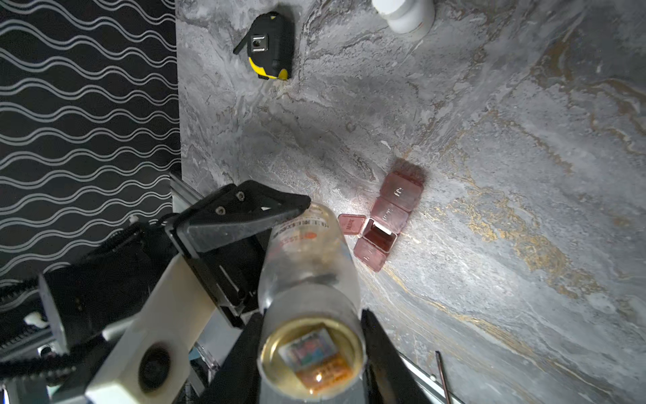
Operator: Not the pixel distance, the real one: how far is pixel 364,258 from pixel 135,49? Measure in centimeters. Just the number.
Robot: 63.3
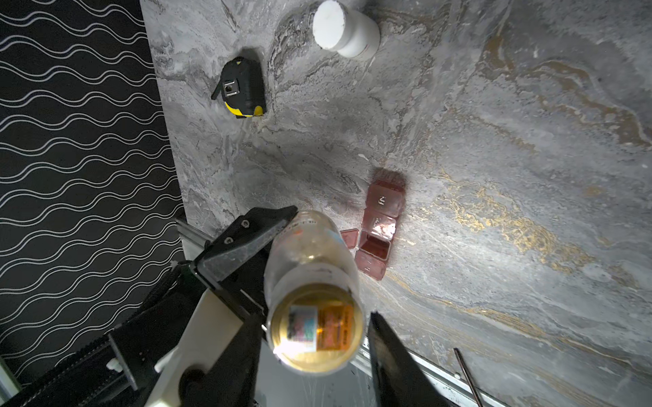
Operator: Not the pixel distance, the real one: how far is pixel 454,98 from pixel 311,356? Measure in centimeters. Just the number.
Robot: 22.6
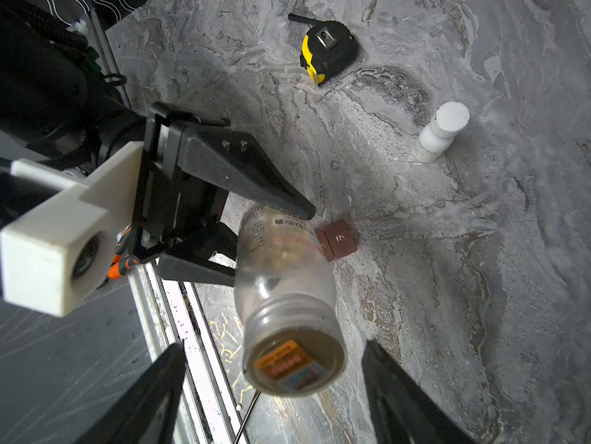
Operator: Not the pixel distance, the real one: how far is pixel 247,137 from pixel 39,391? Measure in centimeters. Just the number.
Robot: 46.6
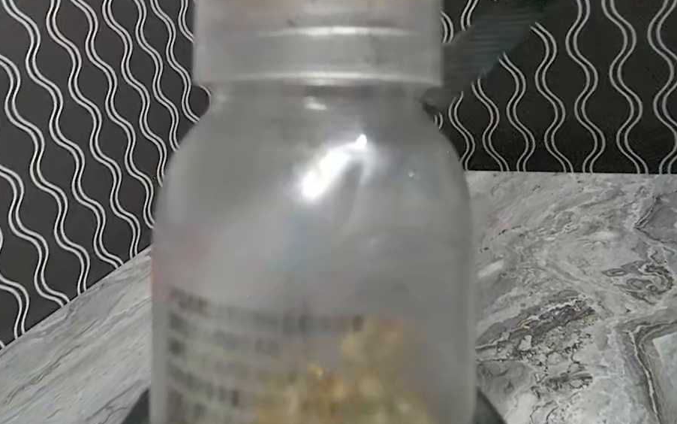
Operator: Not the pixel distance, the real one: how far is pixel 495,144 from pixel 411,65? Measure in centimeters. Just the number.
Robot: 67.8
